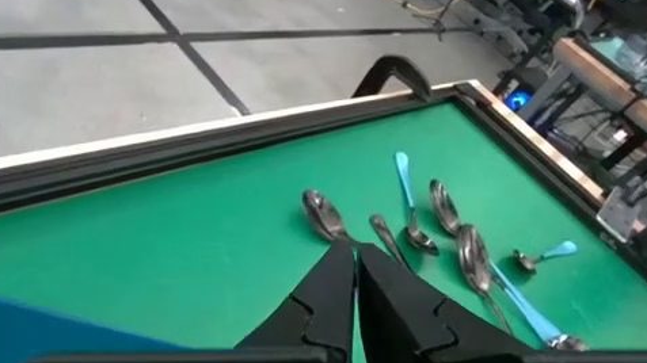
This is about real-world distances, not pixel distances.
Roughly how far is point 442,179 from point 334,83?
6.081 ft

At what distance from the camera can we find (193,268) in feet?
0.988

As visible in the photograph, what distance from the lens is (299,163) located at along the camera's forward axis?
434mm

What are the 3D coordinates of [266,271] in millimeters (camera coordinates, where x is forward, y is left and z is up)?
(328, 43, -68)

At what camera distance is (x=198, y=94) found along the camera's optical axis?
1.742 metres

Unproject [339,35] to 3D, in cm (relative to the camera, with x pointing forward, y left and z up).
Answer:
(278.2, -10.0, 91.9)

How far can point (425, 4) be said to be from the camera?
4101 mm

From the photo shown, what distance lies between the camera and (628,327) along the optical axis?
50.7 centimetres

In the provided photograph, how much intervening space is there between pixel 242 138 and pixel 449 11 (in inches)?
170.29

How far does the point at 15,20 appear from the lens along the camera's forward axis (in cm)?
153.3

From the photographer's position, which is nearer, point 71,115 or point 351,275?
point 351,275

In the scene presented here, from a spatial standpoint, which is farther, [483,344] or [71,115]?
[71,115]

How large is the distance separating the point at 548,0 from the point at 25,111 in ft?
12.088

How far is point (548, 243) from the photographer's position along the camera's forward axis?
1.820 feet

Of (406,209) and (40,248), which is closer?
(40,248)

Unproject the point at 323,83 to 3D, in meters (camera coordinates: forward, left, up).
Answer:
(2.274, 0.002, 0.506)

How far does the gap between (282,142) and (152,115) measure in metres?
1.247

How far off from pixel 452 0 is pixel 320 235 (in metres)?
4.469

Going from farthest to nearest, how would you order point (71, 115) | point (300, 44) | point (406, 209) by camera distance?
point (300, 44), point (71, 115), point (406, 209)

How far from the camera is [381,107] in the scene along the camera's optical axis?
576mm

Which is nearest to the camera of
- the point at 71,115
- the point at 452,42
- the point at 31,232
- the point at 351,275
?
the point at 351,275

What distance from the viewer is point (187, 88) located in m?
1.734

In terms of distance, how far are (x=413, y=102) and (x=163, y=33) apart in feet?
5.334
